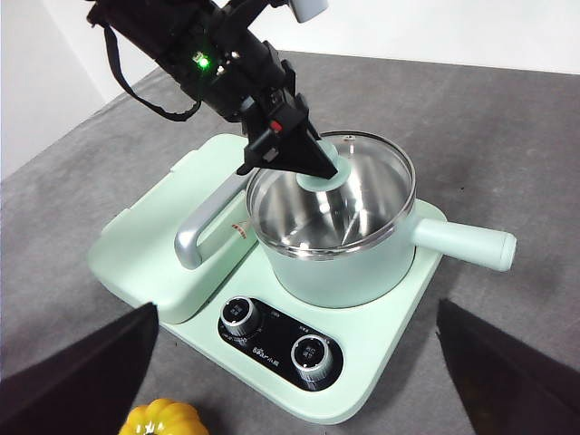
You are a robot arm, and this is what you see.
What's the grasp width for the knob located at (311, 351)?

Somewhere near 1.3 inches.

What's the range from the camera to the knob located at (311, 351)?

Roughly 13.8 inches from the viewpoint.

